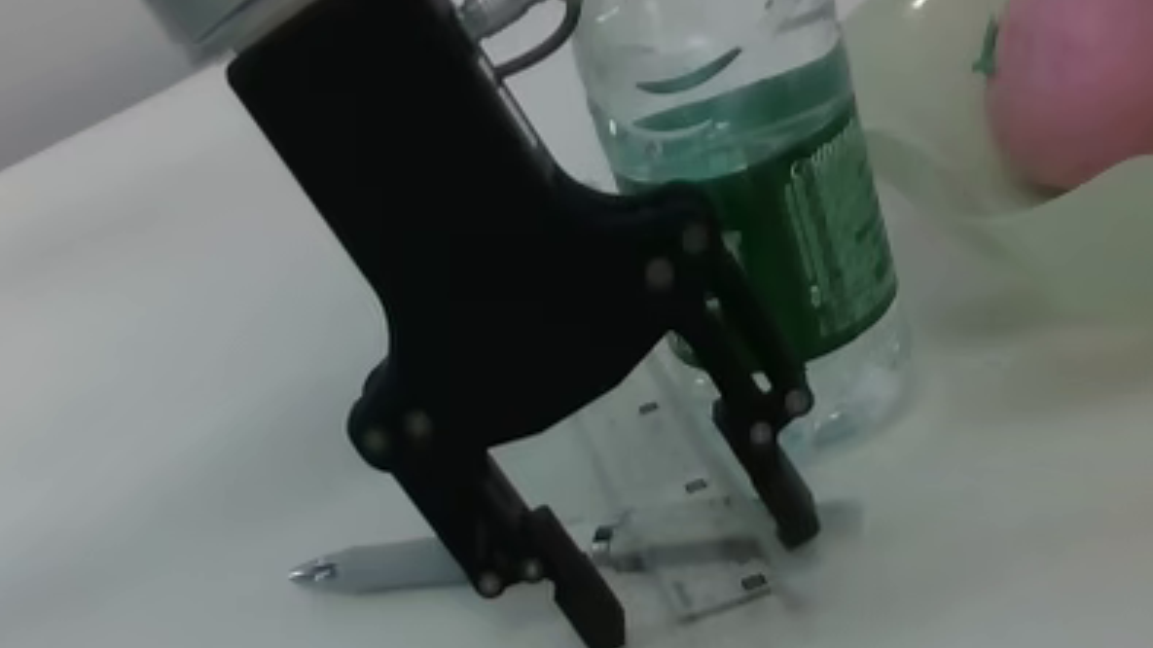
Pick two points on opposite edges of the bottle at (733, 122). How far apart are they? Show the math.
True size ≈ 5.7 cm
Edge pixels: (606, 151), (851, 96)
Apparent size = √((851 − 606)² + (151 − 96)²) = 251 px
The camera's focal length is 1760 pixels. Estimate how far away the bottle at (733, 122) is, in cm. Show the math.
Depth = focal length × true size / apparent size = 1760 × 5.7 / 251 = 40.0 cm
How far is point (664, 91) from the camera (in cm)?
39.2
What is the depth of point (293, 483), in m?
0.52
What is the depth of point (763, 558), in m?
0.42
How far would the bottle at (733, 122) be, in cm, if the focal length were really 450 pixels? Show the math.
Depth = focal length × true size / apparent size = 450 × 5.7 / 251 = 10.2 cm
